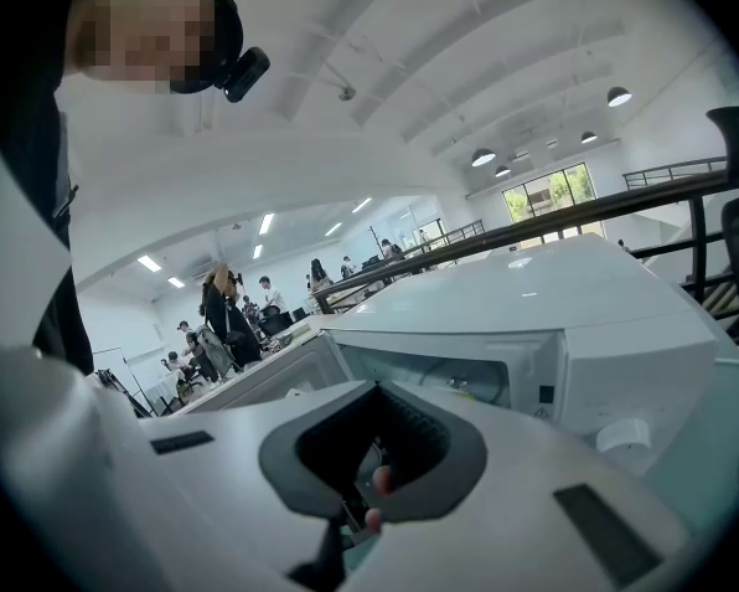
How far is pixel (259, 271) from me, looking through this camera?
[A] 21.83m
[B] 10.15m
[C] 4.72m
[D] 46.97m
-> [C] 4.72m
What is the Euclidean distance between pixel (474, 173) and pixel (383, 189)?
[A] 3.85m
[B] 7.44m
-> [A] 3.85m
Please give distance of pixel (326, 158) from pixel (280, 137).
[A] 1.07m
[B] 0.75m
[C] 1.52m
-> [B] 0.75m
Tell me the distance from the camera to pixel (280, 137).
[A] 0.50m
[B] 2.04m
[C] 1.01m
-> [B] 2.04m
Which has the larger distance to the camera, pixel (383, 189) or pixel (454, 148)?
[A] pixel (454, 148)
[B] pixel (383, 189)
-> [A] pixel (454, 148)
